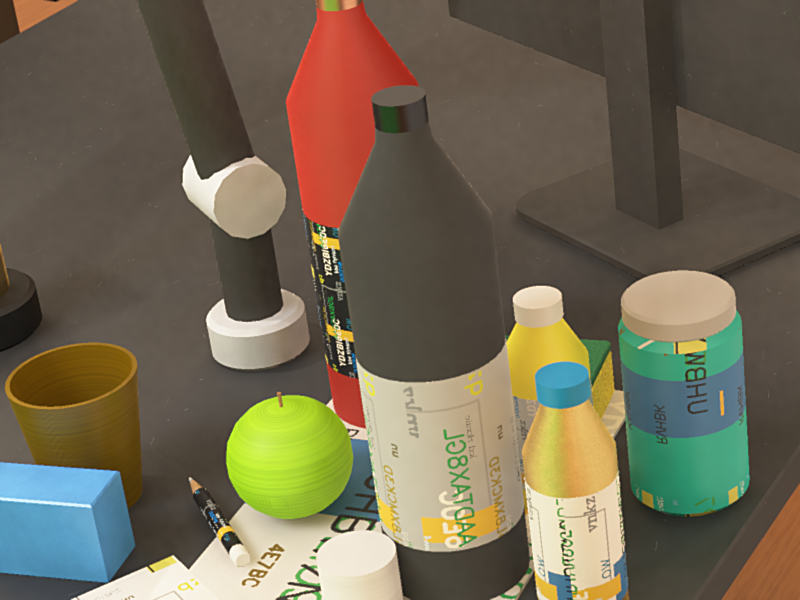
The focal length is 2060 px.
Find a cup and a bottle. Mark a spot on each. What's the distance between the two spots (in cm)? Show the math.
Cup: pixel (87, 424), depth ~ 132.2 cm
Bottle: pixel (573, 492), depth ~ 114.7 cm
Offset across the image ~ 29.9 cm
Depth offset = 132.2 - 114.7 = 17.5 cm
Distance = sqrt(offset across the image**2 + depth offset**2) = sqrt(29.9**2 + 17.5**2) = 34.6 cm
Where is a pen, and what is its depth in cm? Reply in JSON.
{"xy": [220, 525], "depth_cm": 131.8}
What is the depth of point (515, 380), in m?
1.27
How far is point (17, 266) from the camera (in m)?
1.74
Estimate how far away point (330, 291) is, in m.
1.39
